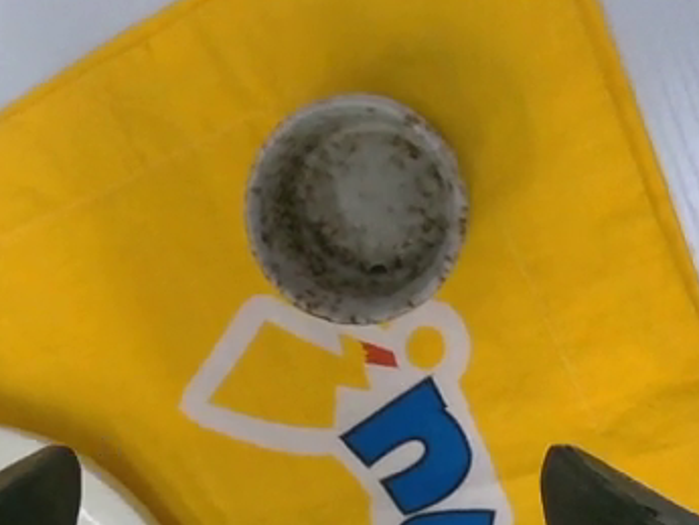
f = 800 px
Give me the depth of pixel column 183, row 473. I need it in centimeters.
32.7 centimeters from the camera.
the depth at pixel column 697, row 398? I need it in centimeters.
Approximately 27.1 centimeters.
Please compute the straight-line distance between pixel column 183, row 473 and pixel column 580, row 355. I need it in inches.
They're about 6.6 inches apart.
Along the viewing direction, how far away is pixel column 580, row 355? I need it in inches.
Approximately 11.0 inches.
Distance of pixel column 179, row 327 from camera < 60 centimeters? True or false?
true
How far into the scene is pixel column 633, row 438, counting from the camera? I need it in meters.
It's roughly 0.279 meters from the lens.
